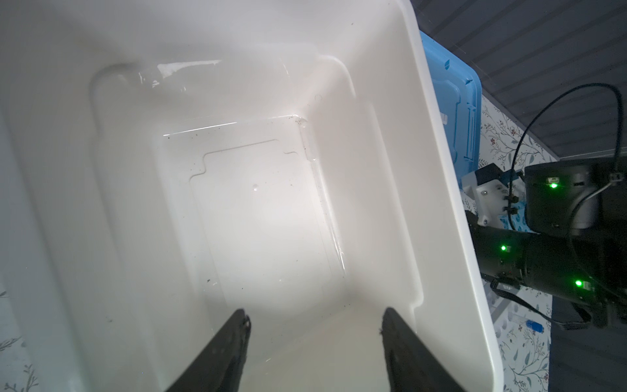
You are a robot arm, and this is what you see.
(1) In the wrist-mounted camera's picture, how far above or below the tool's aim does the white bin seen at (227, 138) appear?
Solution: 2.6 centimeters up
(2) Depth to the white bin, please.
Solution: 26.9 centimeters
(3) is the white bin on the gripper's right side
Solution: No
